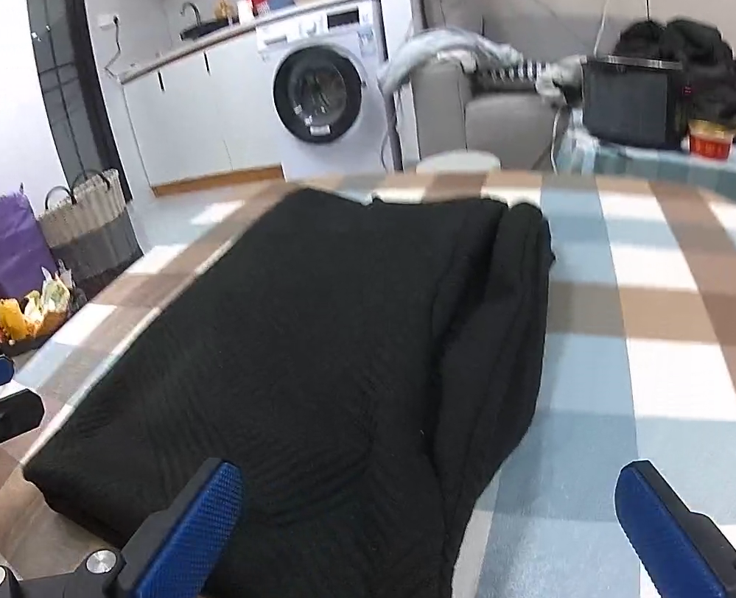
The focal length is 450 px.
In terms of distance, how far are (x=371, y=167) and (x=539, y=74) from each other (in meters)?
0.98

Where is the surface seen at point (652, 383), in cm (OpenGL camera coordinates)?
(16.2, -4.6, -22.1)

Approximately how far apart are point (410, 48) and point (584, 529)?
1.91m

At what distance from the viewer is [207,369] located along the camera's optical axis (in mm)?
277

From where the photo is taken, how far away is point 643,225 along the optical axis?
0.38 metres

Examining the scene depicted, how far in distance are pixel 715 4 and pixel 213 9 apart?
129.60 inches

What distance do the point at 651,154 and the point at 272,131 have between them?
2113mm

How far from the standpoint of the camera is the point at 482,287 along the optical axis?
0.30m

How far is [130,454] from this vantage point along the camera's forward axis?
22.4 centimetres

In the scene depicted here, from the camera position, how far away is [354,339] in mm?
270

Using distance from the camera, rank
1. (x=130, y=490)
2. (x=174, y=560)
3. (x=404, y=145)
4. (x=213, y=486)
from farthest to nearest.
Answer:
1. (x=404, y=145)
2. (x=130, y=490)
3. (x=213, y=486)
4. (x=174, y=560)

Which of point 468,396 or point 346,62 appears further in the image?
point 346,62

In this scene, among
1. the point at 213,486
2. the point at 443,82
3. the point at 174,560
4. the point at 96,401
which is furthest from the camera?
the point at 443,82

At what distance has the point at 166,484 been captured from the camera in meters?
0.20

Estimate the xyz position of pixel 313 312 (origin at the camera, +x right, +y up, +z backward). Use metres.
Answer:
(-0.037, -0.009, -0.308)

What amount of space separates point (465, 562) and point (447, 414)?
0.07 meters

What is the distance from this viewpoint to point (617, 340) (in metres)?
0.26

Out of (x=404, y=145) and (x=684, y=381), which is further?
(x=404, y=145)

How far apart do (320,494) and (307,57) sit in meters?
2.29

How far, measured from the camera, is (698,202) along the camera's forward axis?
1.351ft

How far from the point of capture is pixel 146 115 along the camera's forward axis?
281.9 cm

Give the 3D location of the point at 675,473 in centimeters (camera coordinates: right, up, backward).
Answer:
(14.5, -8.1, -16.8)

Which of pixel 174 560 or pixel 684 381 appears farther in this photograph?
pixel 684 381
